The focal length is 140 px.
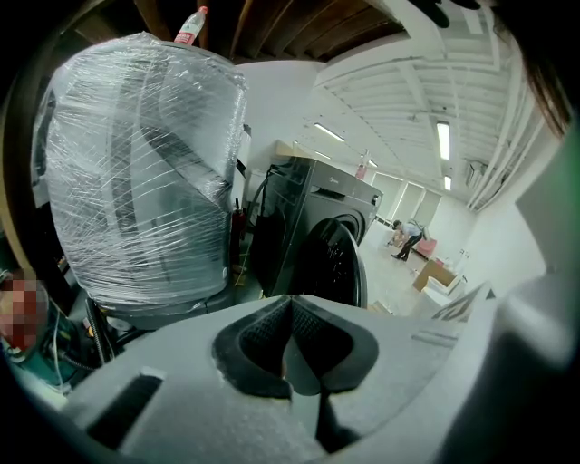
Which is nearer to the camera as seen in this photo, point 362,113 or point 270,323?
point 270,323

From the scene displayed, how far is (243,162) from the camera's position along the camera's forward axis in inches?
44.30

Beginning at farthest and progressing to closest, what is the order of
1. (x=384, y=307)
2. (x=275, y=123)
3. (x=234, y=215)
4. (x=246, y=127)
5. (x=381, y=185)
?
(x=381, y=185), (x=275, y=123), (x=384, y=307), (x=246, y=127), (x=234, y=215)

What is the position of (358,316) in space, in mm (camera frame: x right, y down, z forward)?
(41, 54, 69)

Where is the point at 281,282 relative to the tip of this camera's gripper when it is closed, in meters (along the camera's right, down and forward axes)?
(-0.057, 0.232, 0.583)

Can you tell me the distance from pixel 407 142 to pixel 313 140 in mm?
3478

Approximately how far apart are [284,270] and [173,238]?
48.5 cm

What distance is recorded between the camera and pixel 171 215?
0.294 m

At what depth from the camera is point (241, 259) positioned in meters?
1.068

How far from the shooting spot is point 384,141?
3.103 meters

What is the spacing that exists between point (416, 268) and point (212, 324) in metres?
4.515

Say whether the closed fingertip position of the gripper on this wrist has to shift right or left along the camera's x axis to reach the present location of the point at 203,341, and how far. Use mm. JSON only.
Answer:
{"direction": "left", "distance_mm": 50}

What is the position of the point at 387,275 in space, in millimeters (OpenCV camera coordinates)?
(1800, 894, 2174)

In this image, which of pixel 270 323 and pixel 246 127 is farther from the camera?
pixel 246 127

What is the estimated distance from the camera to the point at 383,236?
10.458ft

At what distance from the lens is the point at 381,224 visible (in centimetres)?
349.1

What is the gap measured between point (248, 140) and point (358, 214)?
1.094 metres

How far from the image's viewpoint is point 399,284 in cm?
199.2

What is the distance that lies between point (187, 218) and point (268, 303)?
36.5 cm

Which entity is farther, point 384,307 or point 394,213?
point 394,213

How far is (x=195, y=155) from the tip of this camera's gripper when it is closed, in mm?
390

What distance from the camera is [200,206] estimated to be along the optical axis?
343 mm

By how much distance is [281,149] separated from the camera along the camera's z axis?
1648mm

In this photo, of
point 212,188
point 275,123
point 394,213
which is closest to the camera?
point 212,188

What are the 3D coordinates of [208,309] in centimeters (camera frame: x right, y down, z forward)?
(-36.4, 36.3, 50.6)

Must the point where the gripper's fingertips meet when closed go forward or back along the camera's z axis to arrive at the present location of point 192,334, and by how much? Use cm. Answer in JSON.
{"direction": "back", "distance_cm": 5.9}

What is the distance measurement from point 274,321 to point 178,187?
374 millimetres
